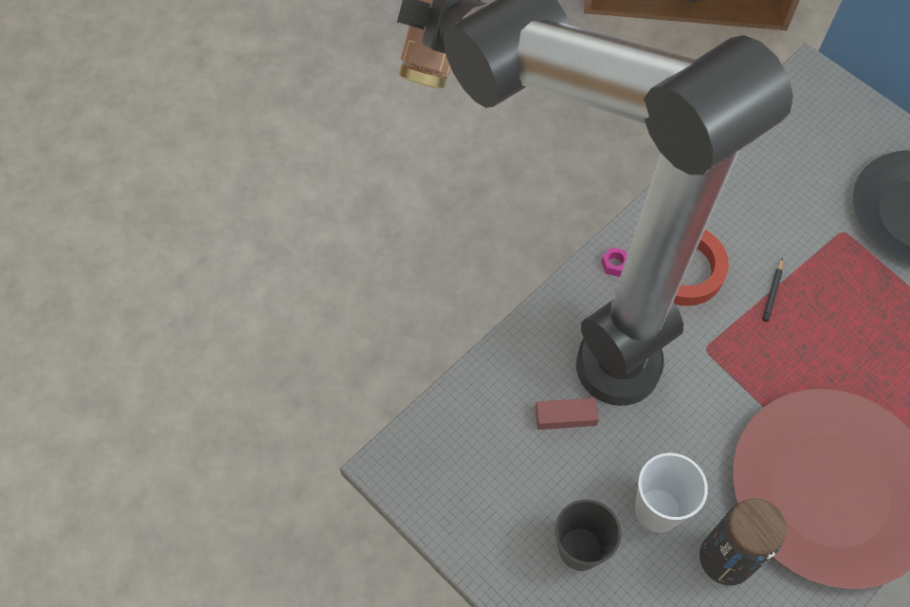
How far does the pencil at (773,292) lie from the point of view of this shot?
1.40 meters.

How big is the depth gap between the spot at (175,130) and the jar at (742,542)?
1.45 meters.

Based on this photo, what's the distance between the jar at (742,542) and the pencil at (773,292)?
0.41 meters.

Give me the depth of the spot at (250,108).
2.59 meters.

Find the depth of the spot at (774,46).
2.69 meters.

